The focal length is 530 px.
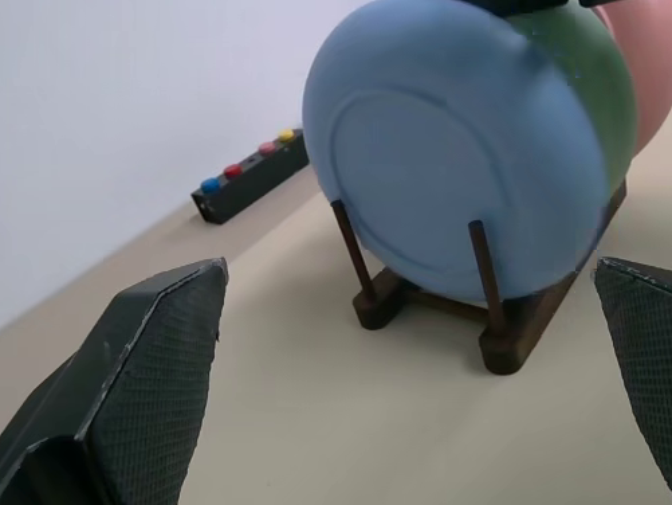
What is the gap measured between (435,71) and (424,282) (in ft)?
0.47

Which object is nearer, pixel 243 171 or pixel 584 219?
pixel 584 219

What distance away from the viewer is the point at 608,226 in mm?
380

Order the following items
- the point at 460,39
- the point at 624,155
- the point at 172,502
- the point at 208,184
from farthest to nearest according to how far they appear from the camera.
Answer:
the point at 208,184
the point at 624,155
the point at 460,39
the point at 172,502

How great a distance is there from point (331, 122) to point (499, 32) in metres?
0.11

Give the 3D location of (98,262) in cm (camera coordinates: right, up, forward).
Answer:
(-28.5, -1.2, 64.8)

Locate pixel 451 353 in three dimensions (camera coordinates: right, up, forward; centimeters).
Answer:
(7.2, -6.3, 33.0)

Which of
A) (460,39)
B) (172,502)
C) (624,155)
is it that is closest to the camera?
(172,502)

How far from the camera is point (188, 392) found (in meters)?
0.08

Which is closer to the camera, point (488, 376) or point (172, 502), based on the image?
point (172, 502)

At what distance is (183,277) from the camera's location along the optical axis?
8.5 cm

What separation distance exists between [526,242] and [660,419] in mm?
190

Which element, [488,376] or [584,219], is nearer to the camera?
[584,219]

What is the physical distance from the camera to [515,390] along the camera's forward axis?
0.955ft

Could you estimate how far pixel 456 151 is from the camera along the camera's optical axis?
250mm

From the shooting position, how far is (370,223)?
1.097ft

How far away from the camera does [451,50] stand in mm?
228

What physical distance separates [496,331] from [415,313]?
0.08 meters

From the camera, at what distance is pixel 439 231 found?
0.29m

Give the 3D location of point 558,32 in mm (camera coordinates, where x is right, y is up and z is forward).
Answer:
(108, 106, 246)

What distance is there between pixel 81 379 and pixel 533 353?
0.944ft

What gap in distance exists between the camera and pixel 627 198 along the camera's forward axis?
0.40 meters

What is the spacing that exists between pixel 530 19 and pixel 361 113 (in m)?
0.10
